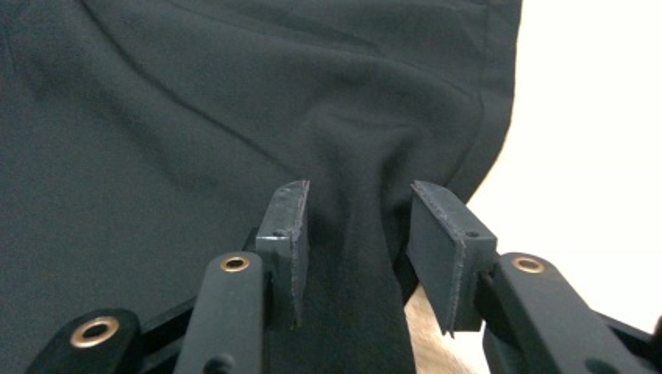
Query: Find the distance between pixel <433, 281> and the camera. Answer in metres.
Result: I'd estimate 0.086 m.
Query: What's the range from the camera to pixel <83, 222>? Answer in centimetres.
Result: Depth: 13.6 cm.
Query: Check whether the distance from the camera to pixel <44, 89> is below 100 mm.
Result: No.
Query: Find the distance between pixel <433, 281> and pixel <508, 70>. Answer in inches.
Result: It's about 5.1 in.
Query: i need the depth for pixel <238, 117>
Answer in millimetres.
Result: The depth is 164 mm.
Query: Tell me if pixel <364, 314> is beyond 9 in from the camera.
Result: No.
